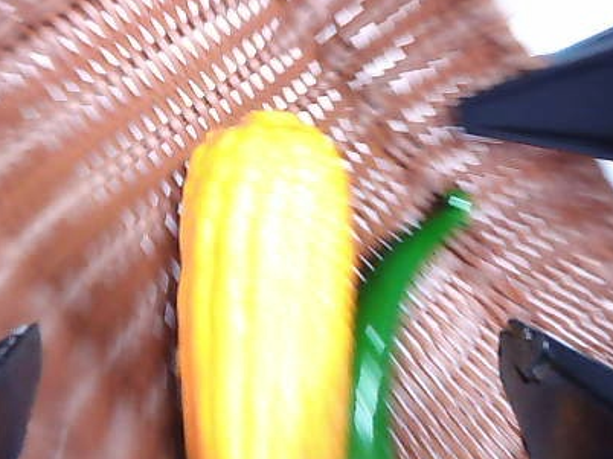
### Robot, how far forward along the approach axis is the green cucumber near (x=385, y=357) from your fingertips? Roughly is fine.
3 inches

### Before approaching the green cucumber near (x=385, y=357), how far must I move horizontally and vertically to be lined up? Roughly is fine.
1 inch to the right / 2 inches down

